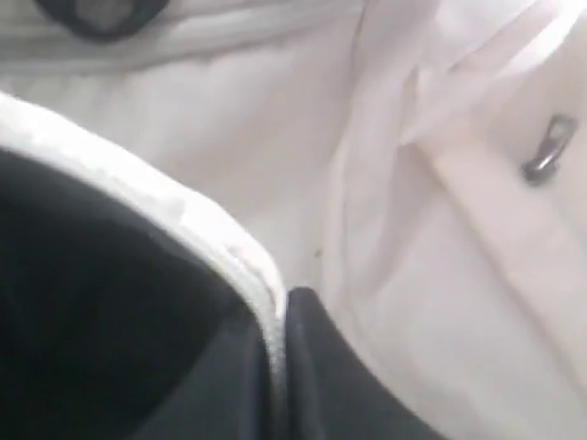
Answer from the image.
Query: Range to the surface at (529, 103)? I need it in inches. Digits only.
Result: 11.0
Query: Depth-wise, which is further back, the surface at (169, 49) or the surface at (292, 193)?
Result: surface at (292, 193)
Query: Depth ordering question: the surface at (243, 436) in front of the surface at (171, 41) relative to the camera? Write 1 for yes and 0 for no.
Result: 1
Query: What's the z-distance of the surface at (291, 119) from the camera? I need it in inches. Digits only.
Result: 10.5
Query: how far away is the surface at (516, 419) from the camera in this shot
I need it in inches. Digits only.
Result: 10.0
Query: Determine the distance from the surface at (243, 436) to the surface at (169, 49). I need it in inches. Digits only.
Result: 7.5
